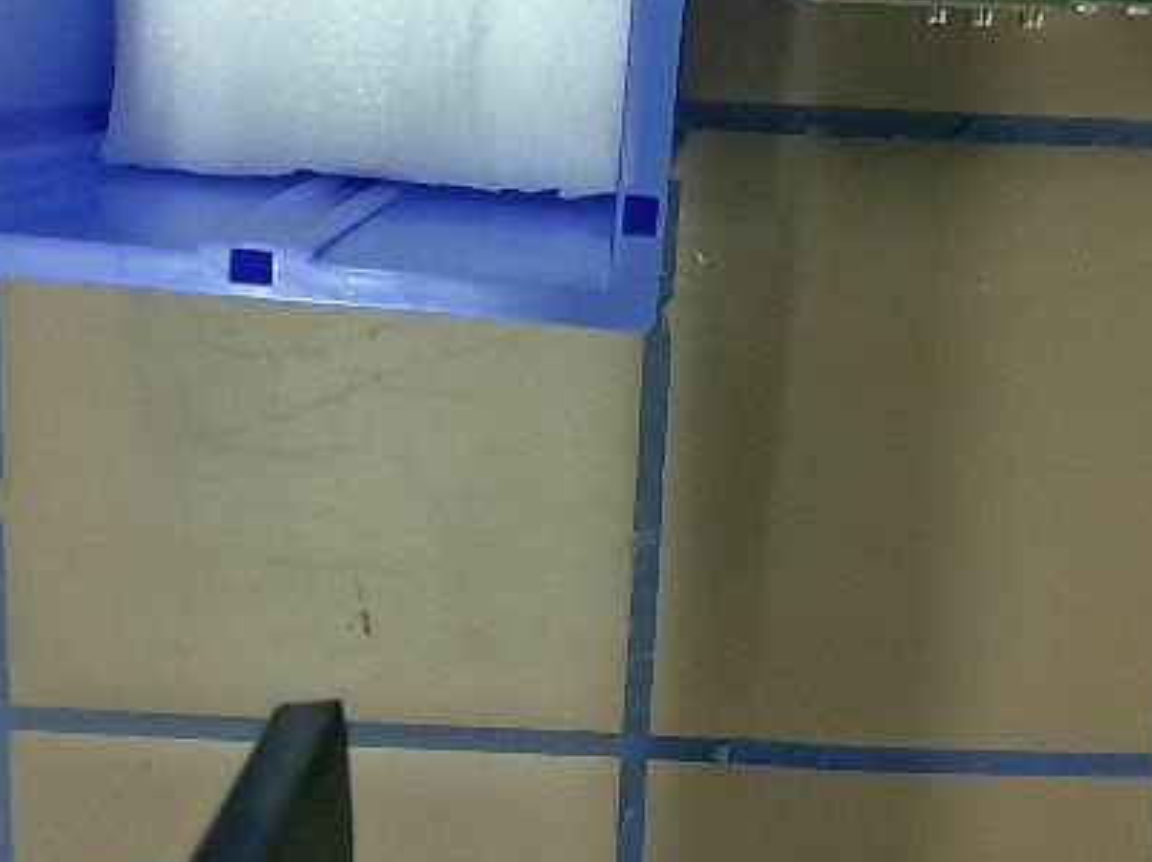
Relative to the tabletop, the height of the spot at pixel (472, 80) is 35 mm.
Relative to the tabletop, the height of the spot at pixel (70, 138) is 46 mm.
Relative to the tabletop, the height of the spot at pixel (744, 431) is 0 mm.
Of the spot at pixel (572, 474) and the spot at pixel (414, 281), the spot at pixel (572, 474) is lower.
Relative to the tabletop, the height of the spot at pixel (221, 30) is 36 mm.
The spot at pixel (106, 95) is 24 mm above the tabletop.
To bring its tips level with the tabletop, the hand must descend 314 mm.
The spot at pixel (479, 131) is 35 mm above the tabletop.
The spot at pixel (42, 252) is 131 mm above the tabletop.
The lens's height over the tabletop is 463 mm.
